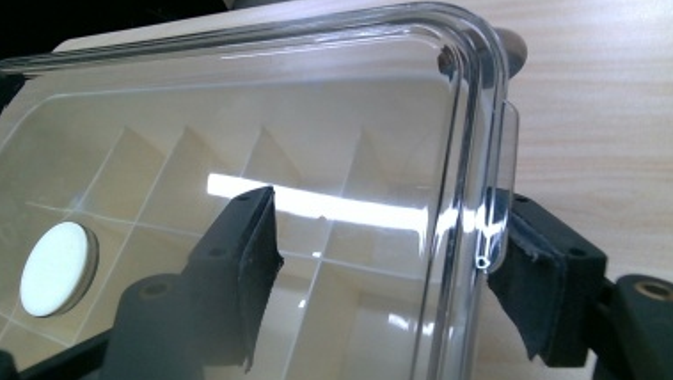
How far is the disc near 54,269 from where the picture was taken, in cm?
Close to 21.4 centimeters.
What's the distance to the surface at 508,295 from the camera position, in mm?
The surface at 508,295 sits about 86 millimeters away.
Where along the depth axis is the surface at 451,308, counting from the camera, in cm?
I'd say 8.9 centimeters.
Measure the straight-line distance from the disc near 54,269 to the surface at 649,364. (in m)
Around 0.257 meters, point to point.
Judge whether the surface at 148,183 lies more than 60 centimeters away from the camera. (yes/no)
no
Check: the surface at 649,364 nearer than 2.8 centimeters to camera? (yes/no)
no
